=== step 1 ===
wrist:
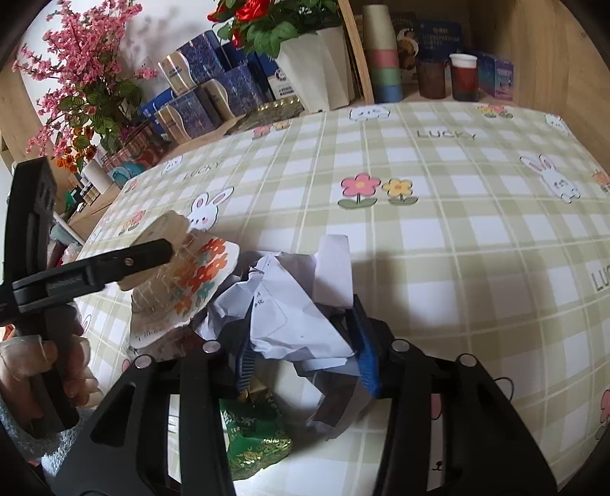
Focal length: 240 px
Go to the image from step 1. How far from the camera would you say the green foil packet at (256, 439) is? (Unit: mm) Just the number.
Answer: 81
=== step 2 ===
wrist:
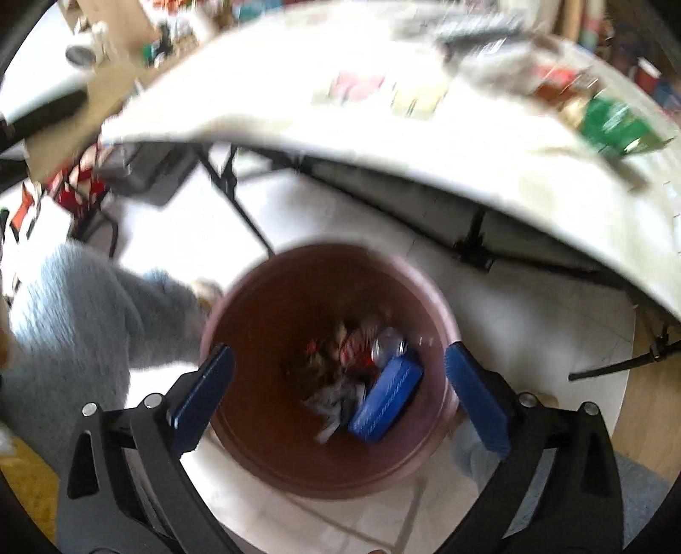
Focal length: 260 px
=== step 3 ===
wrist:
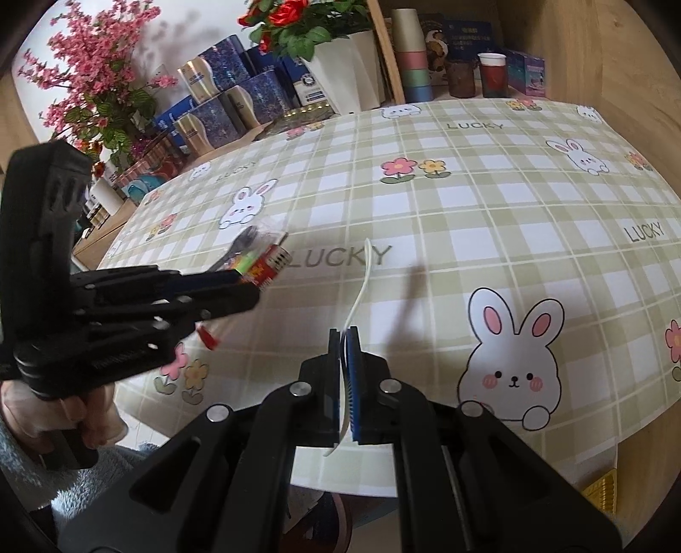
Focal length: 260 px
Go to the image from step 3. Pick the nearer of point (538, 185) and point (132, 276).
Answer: point (132, 276)
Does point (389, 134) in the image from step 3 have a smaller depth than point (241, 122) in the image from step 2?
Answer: nope
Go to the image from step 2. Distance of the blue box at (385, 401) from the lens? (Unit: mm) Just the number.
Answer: 289
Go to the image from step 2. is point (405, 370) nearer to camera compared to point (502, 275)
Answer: yep
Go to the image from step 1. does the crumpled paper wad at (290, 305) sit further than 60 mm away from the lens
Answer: yep
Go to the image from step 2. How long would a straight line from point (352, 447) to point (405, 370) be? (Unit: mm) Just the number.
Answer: 121
